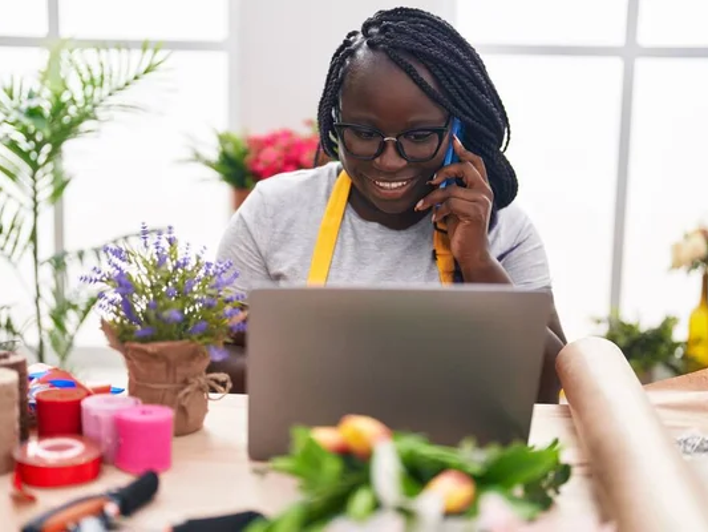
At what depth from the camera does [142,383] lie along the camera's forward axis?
3.36 feet

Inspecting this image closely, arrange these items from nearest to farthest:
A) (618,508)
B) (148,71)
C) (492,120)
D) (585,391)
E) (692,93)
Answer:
(618,508) → (585,391) → (492,120) → (148,71) → (692,93)

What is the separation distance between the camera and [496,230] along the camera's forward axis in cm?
166

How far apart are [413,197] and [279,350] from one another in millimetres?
748

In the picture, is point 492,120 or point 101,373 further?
point 101,373

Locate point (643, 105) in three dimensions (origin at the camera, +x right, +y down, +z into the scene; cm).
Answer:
(110, -61, 337)

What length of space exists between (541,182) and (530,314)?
266 centimetres

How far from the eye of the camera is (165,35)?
11.1 ft

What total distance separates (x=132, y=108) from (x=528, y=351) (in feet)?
7.38

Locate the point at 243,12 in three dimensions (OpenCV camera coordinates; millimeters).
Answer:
(-397, -911, 3185)

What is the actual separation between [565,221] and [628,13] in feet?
2.64

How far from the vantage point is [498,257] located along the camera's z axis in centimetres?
165

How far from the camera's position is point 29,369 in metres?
1.23

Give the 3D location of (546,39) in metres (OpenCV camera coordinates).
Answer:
(0.73, -0.86, 3.37)

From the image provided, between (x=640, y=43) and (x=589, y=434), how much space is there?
9.03ft

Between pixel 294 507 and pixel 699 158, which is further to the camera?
pixel 699 158

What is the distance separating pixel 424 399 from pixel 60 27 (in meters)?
2.93

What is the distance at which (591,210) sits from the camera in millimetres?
3450

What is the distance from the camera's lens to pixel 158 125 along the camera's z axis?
3.43m

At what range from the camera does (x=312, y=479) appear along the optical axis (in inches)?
23.4

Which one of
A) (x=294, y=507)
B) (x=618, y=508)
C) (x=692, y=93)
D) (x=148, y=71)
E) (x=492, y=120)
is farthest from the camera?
(x=692, y=93)

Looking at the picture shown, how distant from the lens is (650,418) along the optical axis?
2.87ft

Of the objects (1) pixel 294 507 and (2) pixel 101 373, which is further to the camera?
(2) pixel 101 373
